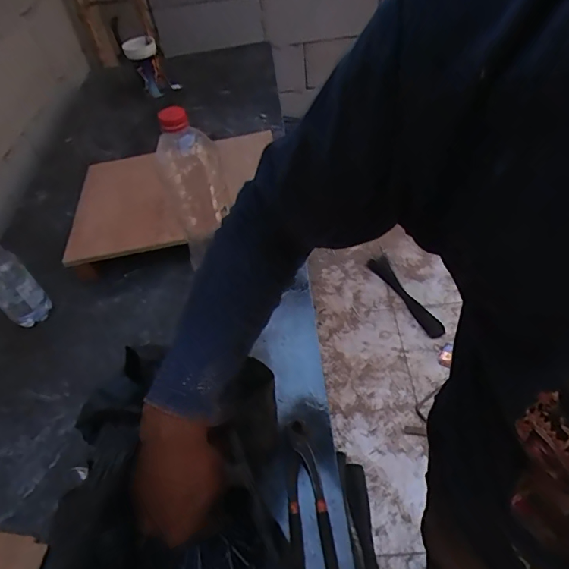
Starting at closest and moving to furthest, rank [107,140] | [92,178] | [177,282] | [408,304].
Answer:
[177,282], [92,178], [107,140], [408,304]

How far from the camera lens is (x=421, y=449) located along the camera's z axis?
129.9cm

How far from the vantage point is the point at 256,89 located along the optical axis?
126.1 centimetres

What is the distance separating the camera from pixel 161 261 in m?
0.80

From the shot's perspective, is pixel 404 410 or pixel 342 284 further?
pixel 342 284

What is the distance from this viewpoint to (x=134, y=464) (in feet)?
1.09

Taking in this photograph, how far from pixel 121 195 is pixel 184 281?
218 mm

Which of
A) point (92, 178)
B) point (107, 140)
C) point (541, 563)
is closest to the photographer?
point (541, 563)

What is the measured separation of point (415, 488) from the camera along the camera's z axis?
4.046 feet

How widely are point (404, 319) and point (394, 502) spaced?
631 millimetres

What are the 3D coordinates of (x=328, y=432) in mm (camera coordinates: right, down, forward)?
(56, 191, 565)

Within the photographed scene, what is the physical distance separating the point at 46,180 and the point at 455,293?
1.42 m

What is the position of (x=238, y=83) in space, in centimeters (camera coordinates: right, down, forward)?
(-13.1, -57.7, 125.2)

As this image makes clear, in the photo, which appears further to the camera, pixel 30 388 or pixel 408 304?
pixel 408 304

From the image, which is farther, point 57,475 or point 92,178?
point 92,178

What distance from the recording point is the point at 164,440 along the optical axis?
13.05 inches

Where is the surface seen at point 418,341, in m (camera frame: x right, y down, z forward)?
(0.470, 0.201, 1.535)

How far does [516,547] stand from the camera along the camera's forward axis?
35.2 cm

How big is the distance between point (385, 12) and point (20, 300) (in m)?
0.69

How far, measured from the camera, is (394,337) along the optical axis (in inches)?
61.87

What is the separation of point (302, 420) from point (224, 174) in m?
0.32

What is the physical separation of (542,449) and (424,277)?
153.9 cm

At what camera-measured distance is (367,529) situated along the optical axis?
46.62 inches
